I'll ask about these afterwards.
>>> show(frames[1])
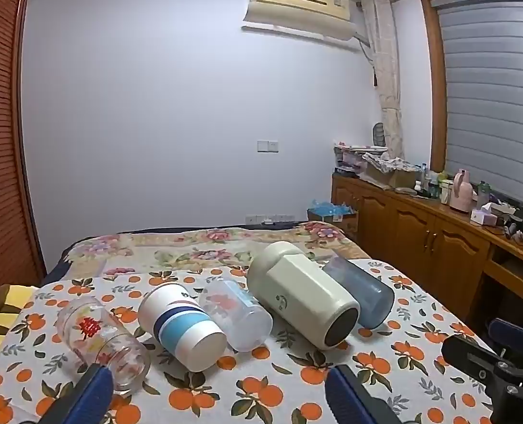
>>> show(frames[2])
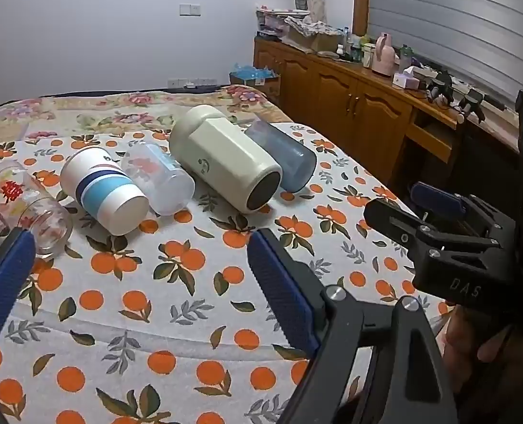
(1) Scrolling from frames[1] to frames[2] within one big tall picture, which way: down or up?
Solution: Down
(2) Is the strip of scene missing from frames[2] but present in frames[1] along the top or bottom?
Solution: Top
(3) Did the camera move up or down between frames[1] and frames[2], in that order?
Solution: Down
